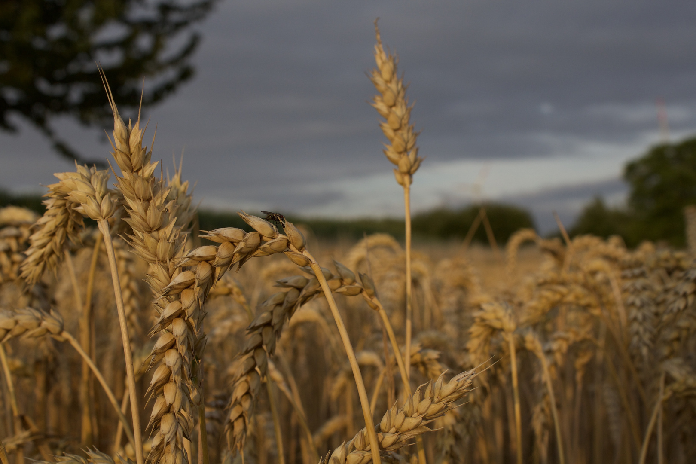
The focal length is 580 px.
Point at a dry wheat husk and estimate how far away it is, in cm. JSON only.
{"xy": [395, 114], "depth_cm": 32.7}
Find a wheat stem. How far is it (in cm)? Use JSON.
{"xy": [408, 279], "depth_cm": 32.1}
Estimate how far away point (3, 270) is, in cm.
43.5
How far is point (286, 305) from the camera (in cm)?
26.8
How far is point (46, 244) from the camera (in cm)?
35.1
